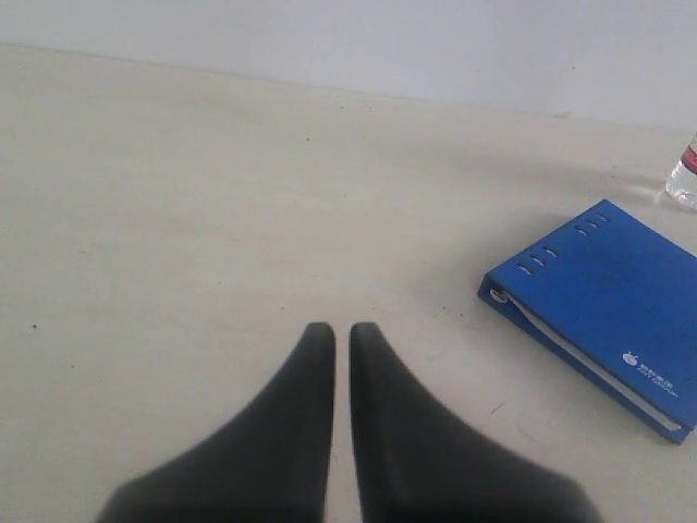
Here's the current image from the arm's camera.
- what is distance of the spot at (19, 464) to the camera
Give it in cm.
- Around 24.3 cm
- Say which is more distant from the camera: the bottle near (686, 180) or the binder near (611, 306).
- The bottle
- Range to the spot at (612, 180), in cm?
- Around 54.6 cm
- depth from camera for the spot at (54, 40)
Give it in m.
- Around 0.615 m
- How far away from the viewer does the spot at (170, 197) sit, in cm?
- Around 41.7 cm
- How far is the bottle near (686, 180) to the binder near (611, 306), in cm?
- Around 23.0 cm
